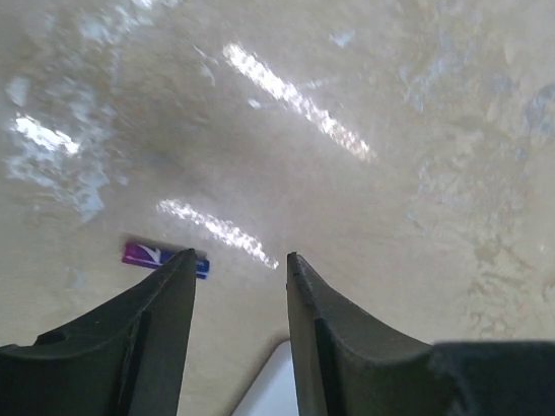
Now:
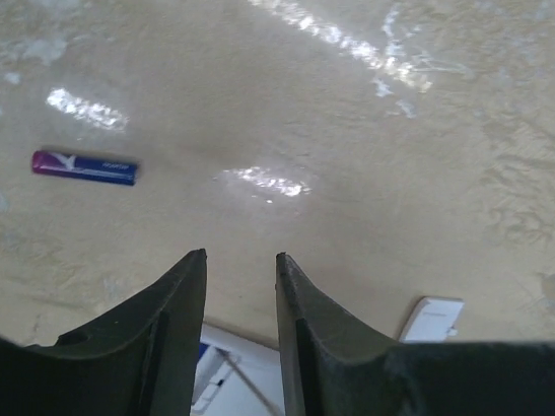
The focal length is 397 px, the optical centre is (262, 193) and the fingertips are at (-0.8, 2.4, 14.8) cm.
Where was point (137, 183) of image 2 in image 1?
[209, 277]
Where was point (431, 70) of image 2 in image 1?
[445, 206]
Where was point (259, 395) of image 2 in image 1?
out of view
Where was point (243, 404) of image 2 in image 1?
out of view
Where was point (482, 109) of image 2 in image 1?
[476, 237]
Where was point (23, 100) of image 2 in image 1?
[125, 199]
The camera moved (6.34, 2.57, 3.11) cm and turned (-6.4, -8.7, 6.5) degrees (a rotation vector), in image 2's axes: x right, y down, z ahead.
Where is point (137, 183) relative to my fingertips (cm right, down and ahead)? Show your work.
Same point in image 1: (209, 277)
Lens distortion: small
Without the rotation = (209, 277) rotated by (6.4, 8.7, -6.5) degrees = (277, 233)
Disparity in x = 277 − 137 = 140 px
Pixels from centre = 277 − 262 = 15 px
Depth = (focal length × move right − pixels from centre × move ahead) / disparity = (397 × 6.34 − 15 × 3.11) / 140 = (2516.98 − 46.65) / 140 = 2470.33 / 140 = 17.6 cm
Right of the camera = (x − centre x) × depth / focal length = (137 − 262) × 17.6 / 397 = -5.5 cm
Down from the camera = (y − centre y) × depth / focal length = (183 − 193) × 17.6 / 397 = -0.4 cm
From the fingertips = (right, down, depth) − fingertips = (-5.5, -0.4, 17.6) − (-0.8, 2.4, 14.8) = (-4.7, -2.8, 2.8) cm
Is that point where the fingertips would close? no
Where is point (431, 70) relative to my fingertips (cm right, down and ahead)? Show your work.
Same point in image 1: (445, 206)
Lens distortion: small
Without the rotation = (445, 206) rotated by (6.4, 8.7, -6.5) degrees = (523, 134)
Disparity in x = 523 − 431 = 92 px
Pixels from centre = 523 − 262 = 261 px
Depth = (focal length × move right − pixels from centre × move ahead) / disparity = (397 × 6.34 − 261 × 3.11) / 92 = (2516.98 − 811.71) / 92 = 1705.27 / 92 = 18.5 cm
Right of the camera = (x − centre x) × depth / focal length = (431 − 262) × 18.5 / 397 = 7.9 cm
Down from the camera = (y − centre y) × depth / focal length = (70 − 193) × 18.5 / 397 = -5.7 cm
From the fingertips = (right, down, depth) − fingertips = (7.9, -5.7, 18.5) − (-0.8, 2.4, 14.8) = (8.7, -8.1, 3.7) cm
Is that point where the fingertips would close? no
